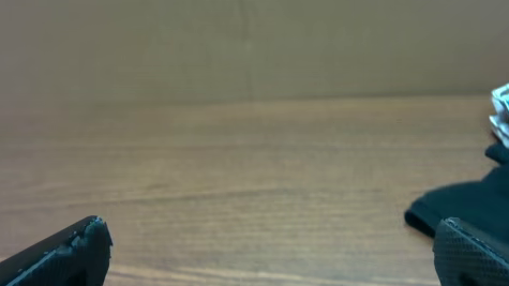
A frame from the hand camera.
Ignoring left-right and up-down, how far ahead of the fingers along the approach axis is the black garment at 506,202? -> about 0.196 m
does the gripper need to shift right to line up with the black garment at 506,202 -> yep
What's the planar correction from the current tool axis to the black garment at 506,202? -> 0.226 m right, then 0.150 m down
